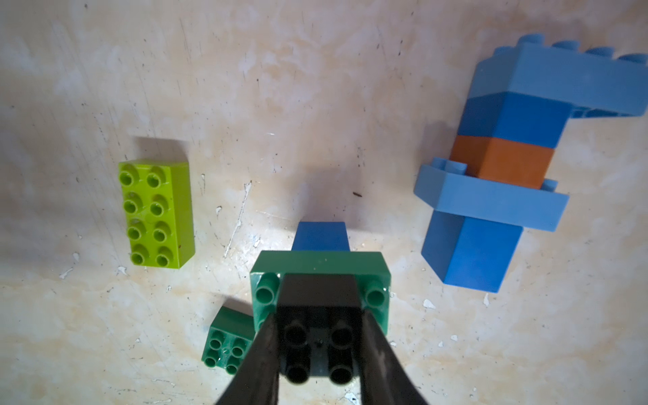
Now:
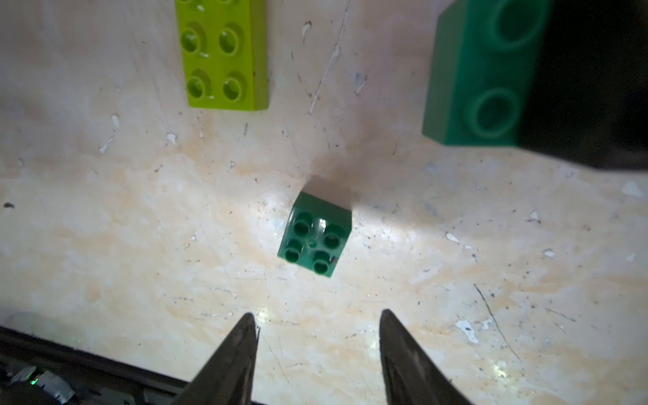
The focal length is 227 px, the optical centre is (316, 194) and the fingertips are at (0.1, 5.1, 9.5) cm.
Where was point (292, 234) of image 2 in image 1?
[210, 346]
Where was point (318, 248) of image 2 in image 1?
[231, 355]
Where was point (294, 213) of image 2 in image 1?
[210, 331]
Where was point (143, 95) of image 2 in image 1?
[101, 241]
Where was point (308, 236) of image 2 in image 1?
[222, 347]
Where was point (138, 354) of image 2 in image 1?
out of view
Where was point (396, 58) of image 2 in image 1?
[277, 229]
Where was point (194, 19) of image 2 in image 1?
[138, 217]
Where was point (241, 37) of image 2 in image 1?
[168, 232]
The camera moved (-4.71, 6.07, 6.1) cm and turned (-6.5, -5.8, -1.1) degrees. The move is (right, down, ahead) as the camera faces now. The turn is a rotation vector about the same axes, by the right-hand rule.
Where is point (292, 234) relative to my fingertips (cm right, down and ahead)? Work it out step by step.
In image 1: (210, 346)
Lens distortion: small, but non-square pixels can throw off triangulation
Estimated depth ~ 11.5 cm
Right of the camera = (x - centre x) * depth / focal length = (292 - 316) * 11.5 / 227 = -1.2 cm
Down from the camera = (y - centre y) * depth / focal length = (234 - 194) * 11.5 / 227 = 2.0 cm
From the fingertips = (right, down, depth) - fingertips = (-1.2, 2.0, 11.5) - (0.1, 5.1, 9.5) = (-1.3, -3.1, 2.0) cm
Between the fingers? no
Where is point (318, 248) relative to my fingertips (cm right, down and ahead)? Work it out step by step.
In image 1: (231, 355)
Lens distortion: small, but non-square pixels can throw off triangulation
Estimated depth ~ 11.9 cm
Right of the camera ~ 0.1 cm
Down from the camera ~ 2.6 cm
From the fingertips = (right, down, depth) - fingertips = (0.1, 2.6, 11.9) - (0.1, 5.1, 9.5) = (0.0, -2.5, 2.4) cm
Between the fingers? no
